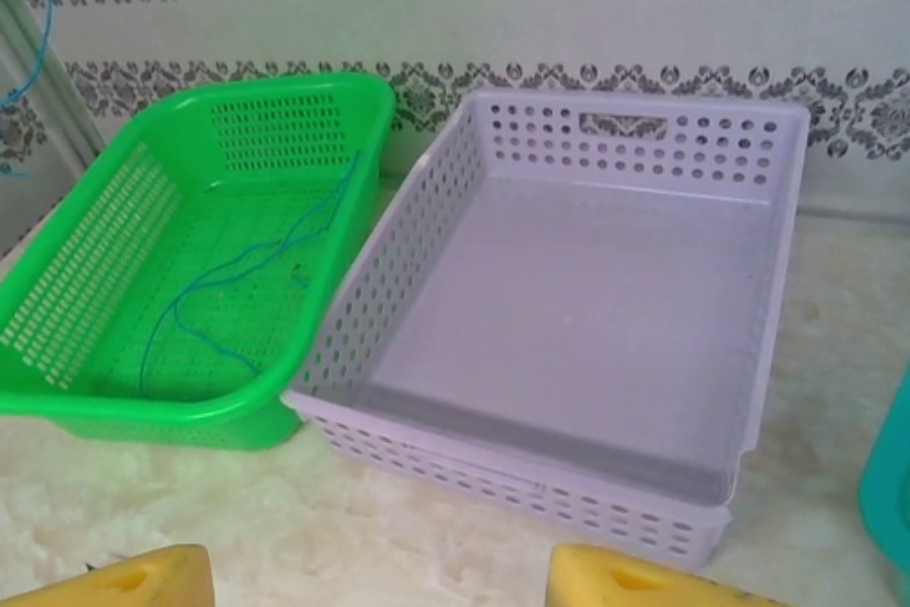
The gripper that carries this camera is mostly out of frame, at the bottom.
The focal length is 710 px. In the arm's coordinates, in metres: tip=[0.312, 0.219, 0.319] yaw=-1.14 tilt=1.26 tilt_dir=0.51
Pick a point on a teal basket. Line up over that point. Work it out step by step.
Teal basket: pixel (907, 483)
Where the gripper would land: below the picture
Gap right in the picture: about 0.176 m
Gap up in the picture: about 0.117 m
Picture right, in the arm's axes = (cos(yaw), sin(yaw)) = (cos(-1.14), sin(-1.14)) = (0.418, -0.909)
Picture up, in the arm's axes = (-sin(yaw), cos(yaw)) = (0.909, 0.418)
Move = gap right * picture right + gap up * picture up = 0.176 * (0.418, -0.909) + 0.117 * (0.909, 0.418) = (0.180, -0.111) m
Goal = tip + move = (0.312, 0.219) + (0.180, -0.111) = (0.492, 0.108) m
Length of the move = sqrt(0.180^2 + (-0.111)^2) = 0.211 m
Lined up before moving (within 0.02 m)? 0.211 >= 0.02, so no
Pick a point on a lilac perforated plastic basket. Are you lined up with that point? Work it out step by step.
Lilac perforated plastic basket: pixel (546, 340)
Where the gripper would land: below the picture
Gap right in the picture: about 0.051 m
Gap up in the picture: about 0.302 m
Picture right, in the arm's axes = (cos(yaw), sin(yaw)) = (cos(-1.14), sin(-1.14)) = (0.418, -0.909)
Picture up, in the arm's axes = (-sin(yaw), cos(yaw)) = (0.909, 0.418)
Move = gap right * picture right + gap up * picture up = 0.051 * (0.418, -0.909) + 0.302 * (0.909, 0.418) = (0.296, 0.080) m
Goal = tip + move = (0.312, 0.219) + (0.296, 0.080) = (0.608, 0.299) m
Length of the move = sqrt(0.296^2 + 0.080^2) = 0.307 m
Lined up (within 0.02 m)? 0.307 >= 0.02, so no
